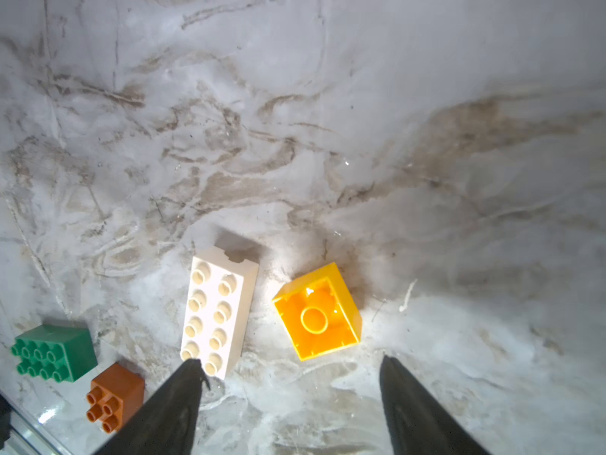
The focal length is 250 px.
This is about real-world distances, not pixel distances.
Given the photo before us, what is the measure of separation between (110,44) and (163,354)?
19.4cm

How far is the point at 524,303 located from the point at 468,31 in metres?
0.108

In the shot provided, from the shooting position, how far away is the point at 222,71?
13.2 cm

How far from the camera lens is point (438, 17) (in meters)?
0.104

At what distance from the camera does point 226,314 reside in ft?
0.437

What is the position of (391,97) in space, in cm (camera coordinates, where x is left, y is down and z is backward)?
(-3.9, -5.3, -11.3)

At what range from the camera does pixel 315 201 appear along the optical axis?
131 mm

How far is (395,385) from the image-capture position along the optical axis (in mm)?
84

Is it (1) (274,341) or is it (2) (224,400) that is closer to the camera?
(1) (274,341)

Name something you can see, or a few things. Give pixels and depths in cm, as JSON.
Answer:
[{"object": "white brick", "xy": [219, 311], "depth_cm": 13.3}, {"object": "yellow square", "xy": [316, 311], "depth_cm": 11.7}]

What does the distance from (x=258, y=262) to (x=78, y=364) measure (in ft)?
0.594

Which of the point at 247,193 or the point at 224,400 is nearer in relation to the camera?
the point at 247,193

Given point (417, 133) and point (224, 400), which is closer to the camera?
point (417, 133)

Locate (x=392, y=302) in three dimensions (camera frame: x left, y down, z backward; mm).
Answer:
(-45, 35, -130)

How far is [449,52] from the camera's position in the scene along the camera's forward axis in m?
0.105

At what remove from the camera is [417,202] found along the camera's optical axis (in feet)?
0.389

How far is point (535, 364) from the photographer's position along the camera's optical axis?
0.118 m

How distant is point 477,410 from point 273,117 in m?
0.169
